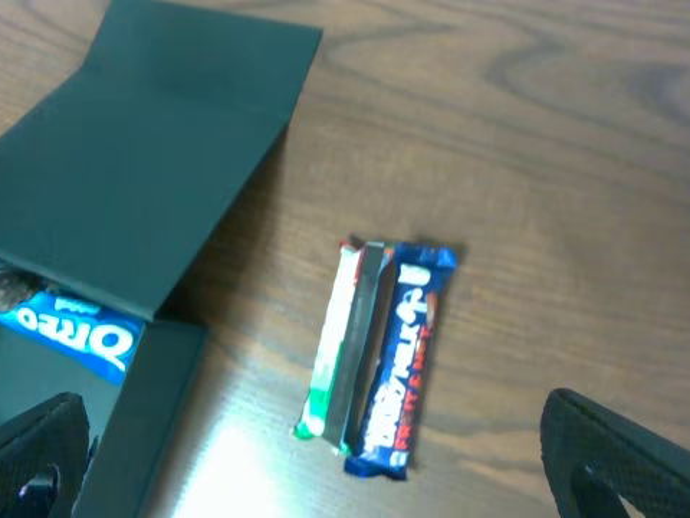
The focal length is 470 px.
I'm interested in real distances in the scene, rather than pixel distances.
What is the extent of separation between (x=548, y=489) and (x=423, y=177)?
0.683ft

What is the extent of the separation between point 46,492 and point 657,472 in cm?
9.8

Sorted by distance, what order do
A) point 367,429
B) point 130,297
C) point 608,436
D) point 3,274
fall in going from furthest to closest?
1. point 3,274
2. point 367,429
3. point 130,297
4. point 608,436

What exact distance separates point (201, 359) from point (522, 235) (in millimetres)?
234

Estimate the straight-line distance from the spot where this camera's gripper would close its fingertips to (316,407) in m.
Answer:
0.204

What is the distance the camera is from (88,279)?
0.858ft

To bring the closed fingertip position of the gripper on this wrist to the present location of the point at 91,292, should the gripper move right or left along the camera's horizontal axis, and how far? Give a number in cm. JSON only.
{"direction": "left", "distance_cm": 13.9}

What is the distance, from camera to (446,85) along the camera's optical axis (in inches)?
13.34

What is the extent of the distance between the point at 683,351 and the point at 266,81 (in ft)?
1.086

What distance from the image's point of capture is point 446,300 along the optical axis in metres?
0.311

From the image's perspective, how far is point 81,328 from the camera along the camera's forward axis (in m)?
0.299

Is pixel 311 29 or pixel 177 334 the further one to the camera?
pixel 311 29

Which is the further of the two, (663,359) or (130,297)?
(663,359)

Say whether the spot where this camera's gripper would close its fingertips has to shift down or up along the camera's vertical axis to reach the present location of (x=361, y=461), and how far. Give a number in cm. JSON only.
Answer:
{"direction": "down", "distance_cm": 8.9}

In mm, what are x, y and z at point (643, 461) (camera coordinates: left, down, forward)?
(-43, 29, 71)

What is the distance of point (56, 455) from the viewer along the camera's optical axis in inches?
3.18

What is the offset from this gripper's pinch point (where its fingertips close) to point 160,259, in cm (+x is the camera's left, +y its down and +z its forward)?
(10.4, -3.4, 17.8)

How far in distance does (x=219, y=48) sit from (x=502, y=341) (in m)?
0.309

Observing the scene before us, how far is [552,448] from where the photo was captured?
3.76 inches

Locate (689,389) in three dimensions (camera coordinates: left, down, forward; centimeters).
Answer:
(-19.8, 7.5, 28.4)

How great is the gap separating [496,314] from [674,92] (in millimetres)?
184

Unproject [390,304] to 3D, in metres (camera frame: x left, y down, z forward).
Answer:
(-0.028, 0.028, 0.298)

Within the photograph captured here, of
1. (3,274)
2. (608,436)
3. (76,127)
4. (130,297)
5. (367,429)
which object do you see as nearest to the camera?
(608,436)

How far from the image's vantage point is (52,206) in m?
0.293

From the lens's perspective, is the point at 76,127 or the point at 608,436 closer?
the point at 608,436

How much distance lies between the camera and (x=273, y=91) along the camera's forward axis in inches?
14.04

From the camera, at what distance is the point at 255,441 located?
0.311 m
